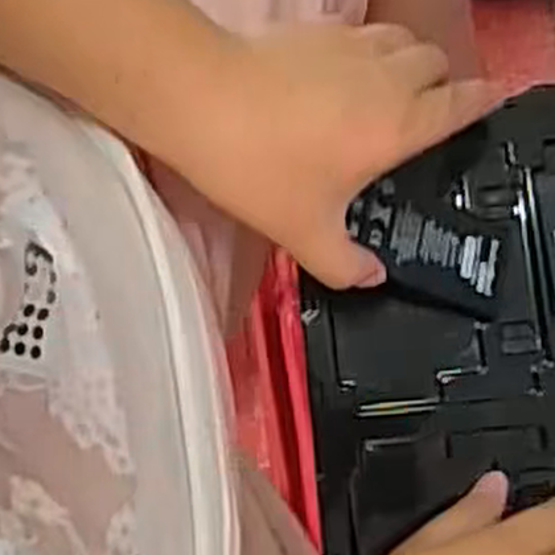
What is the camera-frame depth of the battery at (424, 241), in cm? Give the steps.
Opposite edges: (346, 214), (498, 287)
Physical size across the line of sight ≈ 7.5 cm
Size in the image = sqrt((498 - 346)^2 + (287 - 214)^2) = 169 px
Focal length ≈ 1050 px
Depth = focal length * physical size / size in the image = 1050 * 7.5 / 169 = 46.6 cm
